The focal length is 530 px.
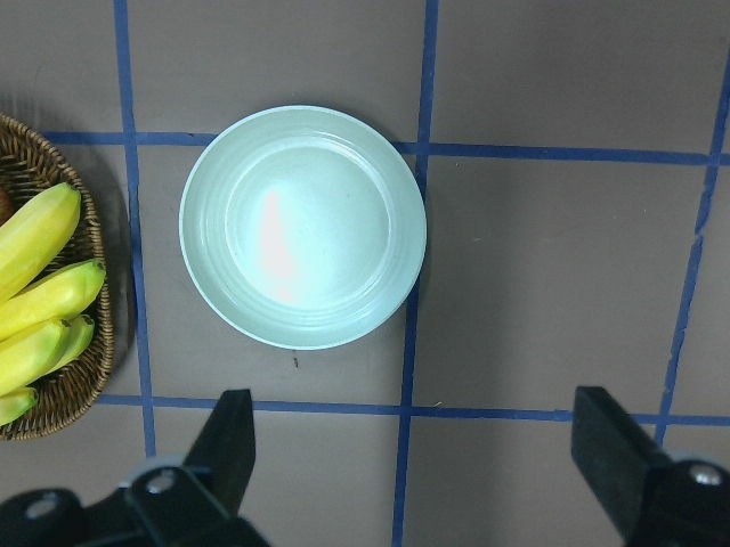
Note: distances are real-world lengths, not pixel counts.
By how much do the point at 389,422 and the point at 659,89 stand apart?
366mm

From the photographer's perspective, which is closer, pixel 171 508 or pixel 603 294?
pixel 171 508

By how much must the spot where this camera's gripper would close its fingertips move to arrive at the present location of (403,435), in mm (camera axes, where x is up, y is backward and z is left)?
(-116, -345, -16)

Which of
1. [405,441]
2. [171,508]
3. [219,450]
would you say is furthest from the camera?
[405,441]

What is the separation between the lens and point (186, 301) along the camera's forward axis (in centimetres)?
47.2

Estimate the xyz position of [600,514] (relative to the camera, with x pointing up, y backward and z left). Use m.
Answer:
(-0.240, -0.524, -0.223)

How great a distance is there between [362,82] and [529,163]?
5.97 inches

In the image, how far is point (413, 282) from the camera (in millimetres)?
436

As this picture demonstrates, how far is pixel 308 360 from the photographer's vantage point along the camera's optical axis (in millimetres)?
485

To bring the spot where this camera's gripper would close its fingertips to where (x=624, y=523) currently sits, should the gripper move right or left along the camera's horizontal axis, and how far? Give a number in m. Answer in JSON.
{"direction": "right", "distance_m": 0.041}

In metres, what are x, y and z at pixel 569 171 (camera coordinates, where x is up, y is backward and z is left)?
(0.083, -0.441, -0.162)

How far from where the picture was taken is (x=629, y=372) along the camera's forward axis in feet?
1.593

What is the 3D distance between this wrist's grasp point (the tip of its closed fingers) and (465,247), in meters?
0.312

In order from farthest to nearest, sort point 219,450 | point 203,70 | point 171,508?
point 203,70 → point 219,450 → point 171,508

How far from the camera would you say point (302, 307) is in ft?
1.516

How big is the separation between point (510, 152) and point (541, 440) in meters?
0.270

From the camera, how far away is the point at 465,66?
1.383 ft

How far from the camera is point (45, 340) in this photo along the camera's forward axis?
1.302 feet

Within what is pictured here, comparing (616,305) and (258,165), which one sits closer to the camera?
(258,165)

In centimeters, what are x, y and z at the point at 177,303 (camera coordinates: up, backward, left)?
(-2.8, -47.2, 17.4)

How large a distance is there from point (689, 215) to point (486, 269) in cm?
17.6

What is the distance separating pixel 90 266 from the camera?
40.4 centimetres

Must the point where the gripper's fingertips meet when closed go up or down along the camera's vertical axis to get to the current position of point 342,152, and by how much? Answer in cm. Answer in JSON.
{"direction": "up", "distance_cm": 13.5}

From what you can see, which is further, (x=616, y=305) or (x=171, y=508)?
(x=616, y=305)

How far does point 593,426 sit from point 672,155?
0.385m

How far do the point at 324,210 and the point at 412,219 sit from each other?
7.4 cm

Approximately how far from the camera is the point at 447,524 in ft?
1.734
